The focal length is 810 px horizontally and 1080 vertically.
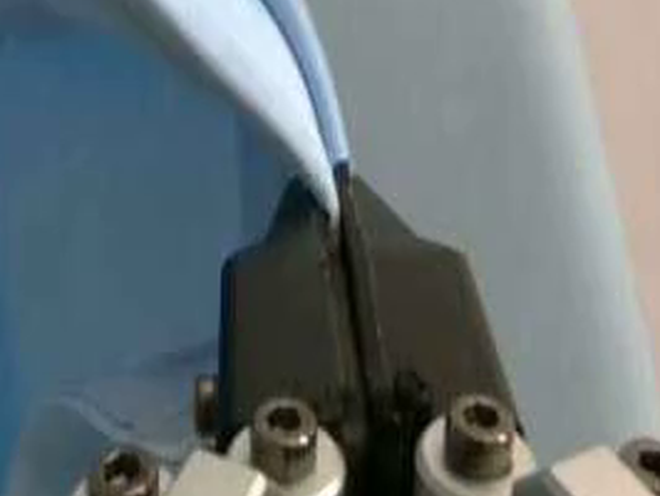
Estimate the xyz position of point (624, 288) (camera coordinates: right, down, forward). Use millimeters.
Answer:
(209, 22, 603)

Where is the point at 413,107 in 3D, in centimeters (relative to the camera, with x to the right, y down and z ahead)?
(5.6, -7.3, 57.2)

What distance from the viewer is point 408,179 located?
0.571 metres

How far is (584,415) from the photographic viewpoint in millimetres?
570

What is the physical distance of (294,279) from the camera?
118mm

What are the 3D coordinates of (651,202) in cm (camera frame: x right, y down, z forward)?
(25.5, -2.8, 67.5)

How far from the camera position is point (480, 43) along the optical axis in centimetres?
57.0

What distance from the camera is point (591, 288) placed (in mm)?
578

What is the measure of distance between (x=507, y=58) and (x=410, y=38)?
0.219ft

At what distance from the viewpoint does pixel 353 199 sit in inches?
5.23

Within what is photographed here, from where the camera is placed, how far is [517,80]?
57.0cm

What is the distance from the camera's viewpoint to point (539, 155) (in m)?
0.571

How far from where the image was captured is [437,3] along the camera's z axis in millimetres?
571
